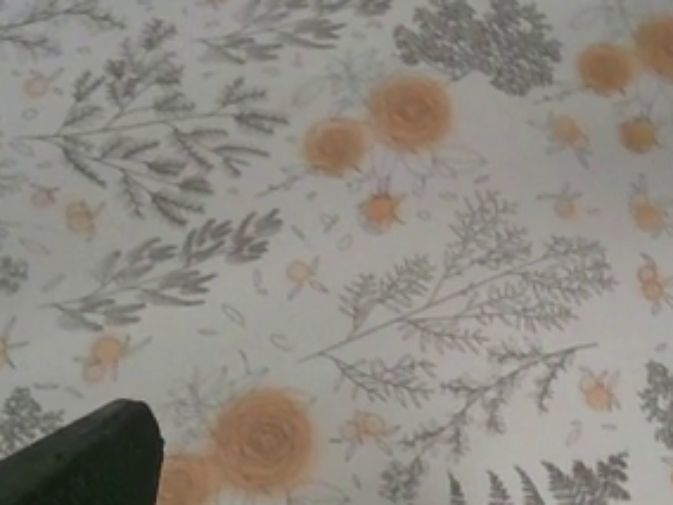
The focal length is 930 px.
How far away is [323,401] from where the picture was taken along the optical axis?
1.350 ft

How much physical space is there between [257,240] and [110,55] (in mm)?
115

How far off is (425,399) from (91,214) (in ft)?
0.56

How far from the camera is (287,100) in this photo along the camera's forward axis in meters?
0.46

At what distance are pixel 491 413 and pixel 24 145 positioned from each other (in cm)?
24.4

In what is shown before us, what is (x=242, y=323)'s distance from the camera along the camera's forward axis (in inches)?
16.54

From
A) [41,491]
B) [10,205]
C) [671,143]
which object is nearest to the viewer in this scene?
[41,491]

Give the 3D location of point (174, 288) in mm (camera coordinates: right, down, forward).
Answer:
(-71, 16, 423)

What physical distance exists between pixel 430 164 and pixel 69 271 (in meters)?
0.17

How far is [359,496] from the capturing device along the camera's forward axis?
1.309 feet

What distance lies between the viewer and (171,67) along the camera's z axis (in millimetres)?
457

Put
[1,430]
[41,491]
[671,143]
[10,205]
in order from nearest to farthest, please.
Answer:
1. [41,491]
2. [1,430]
3. [10,205]
4. [671,143]

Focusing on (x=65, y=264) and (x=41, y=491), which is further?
(x=65, y=264)

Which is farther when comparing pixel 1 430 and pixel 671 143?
pixel 671 143

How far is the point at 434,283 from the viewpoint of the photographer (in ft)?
1.42

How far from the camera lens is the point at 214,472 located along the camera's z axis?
0.40 meters

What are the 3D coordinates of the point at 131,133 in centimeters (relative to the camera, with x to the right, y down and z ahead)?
(-9.4, -5.4, 44.5)

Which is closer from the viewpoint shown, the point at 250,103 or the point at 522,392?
the point at 522,392

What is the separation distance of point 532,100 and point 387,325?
0.14 meters

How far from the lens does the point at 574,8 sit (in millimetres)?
483

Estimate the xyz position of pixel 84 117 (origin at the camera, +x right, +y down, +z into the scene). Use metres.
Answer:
(-0.115, -0.062, 0.446)

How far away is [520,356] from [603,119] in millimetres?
133

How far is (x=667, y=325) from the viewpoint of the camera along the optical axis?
432 millimetres
